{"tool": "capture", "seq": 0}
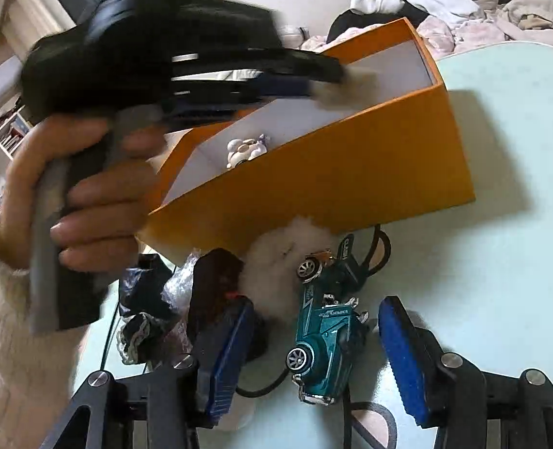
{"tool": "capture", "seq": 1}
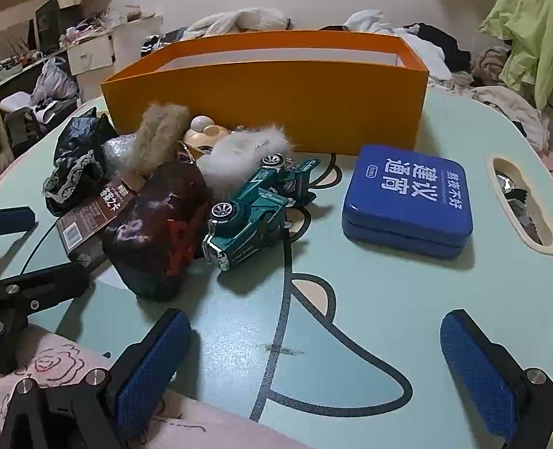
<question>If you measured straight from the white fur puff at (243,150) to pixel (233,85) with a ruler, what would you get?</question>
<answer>1.9 inches</answer>
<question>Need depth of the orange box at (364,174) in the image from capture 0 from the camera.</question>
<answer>5.1 inches</answer>
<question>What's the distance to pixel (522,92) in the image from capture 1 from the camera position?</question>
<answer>25.8 inches</answer>
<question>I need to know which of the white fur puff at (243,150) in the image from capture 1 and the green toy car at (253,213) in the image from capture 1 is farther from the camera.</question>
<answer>The white fur puff</answer>
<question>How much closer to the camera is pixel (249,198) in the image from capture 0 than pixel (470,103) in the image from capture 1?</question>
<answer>4.2 inches</answer>
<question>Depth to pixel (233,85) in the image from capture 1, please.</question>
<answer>6.7 inches</answer>
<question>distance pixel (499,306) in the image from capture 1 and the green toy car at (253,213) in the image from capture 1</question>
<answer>4.7 inches</answer>
